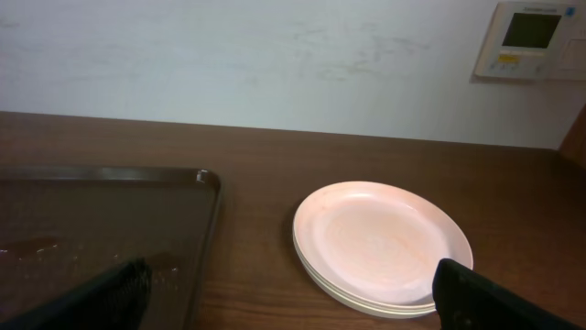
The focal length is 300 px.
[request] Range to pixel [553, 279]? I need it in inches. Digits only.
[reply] 12.5
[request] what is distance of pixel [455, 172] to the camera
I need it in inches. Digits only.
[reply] 20.1
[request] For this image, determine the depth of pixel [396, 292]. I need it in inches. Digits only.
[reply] 11.4
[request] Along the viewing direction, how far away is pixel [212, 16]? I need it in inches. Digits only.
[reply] 20.4
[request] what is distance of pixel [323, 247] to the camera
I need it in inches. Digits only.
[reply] 13.1
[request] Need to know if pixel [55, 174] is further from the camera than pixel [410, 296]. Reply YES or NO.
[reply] YES
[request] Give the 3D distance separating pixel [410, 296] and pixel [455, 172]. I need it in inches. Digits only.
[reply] 11.9
